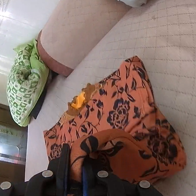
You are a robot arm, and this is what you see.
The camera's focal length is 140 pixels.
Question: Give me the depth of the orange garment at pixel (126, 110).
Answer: 28.4 centimetres.

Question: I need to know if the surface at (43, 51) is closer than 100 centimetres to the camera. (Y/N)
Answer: Y.

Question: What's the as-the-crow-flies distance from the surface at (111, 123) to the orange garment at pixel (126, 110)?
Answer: 4.9 centimetres.

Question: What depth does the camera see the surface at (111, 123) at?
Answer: 30.8 centimetres.

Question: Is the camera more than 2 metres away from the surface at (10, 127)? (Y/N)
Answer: N.

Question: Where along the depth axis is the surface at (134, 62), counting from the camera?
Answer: 29.7 centimetres.

